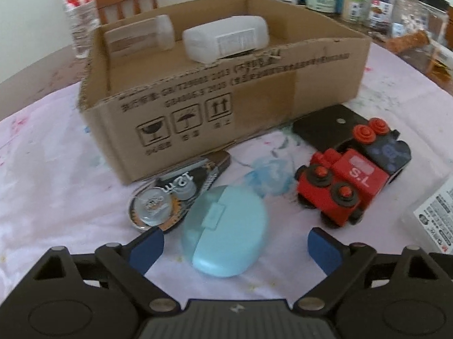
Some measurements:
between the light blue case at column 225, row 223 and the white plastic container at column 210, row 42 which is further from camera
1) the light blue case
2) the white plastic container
2)
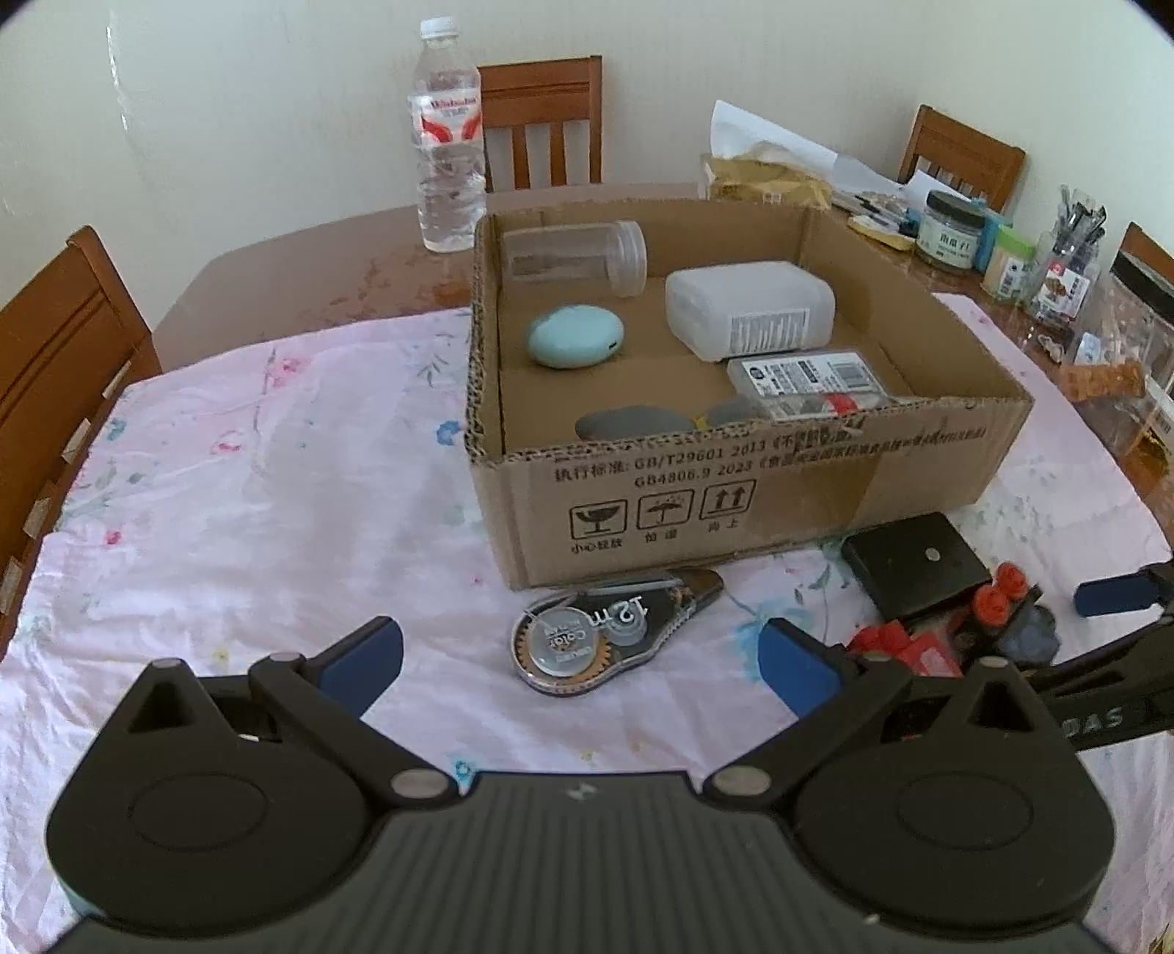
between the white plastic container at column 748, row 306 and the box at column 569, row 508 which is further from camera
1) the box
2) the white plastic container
2)
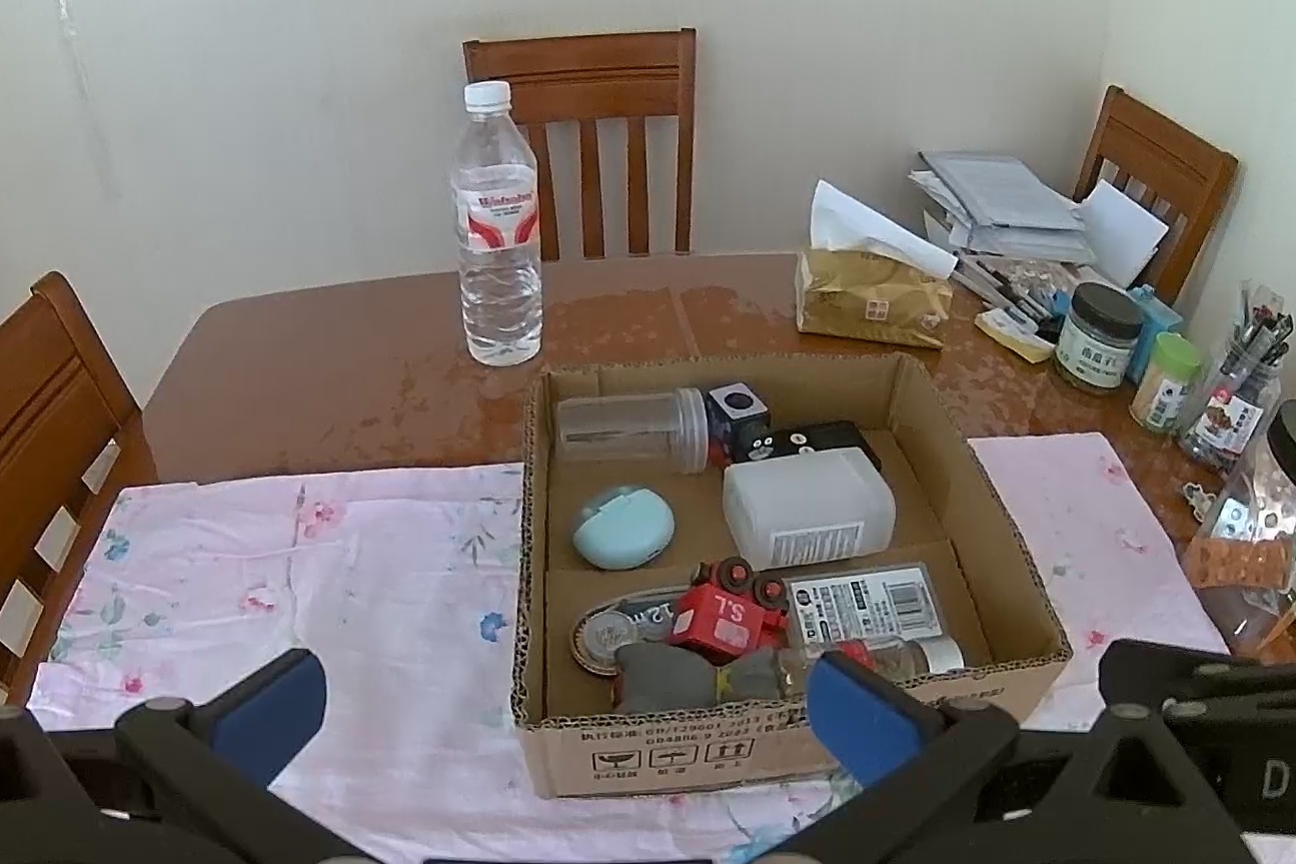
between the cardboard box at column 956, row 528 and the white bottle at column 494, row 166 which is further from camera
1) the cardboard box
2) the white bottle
2)
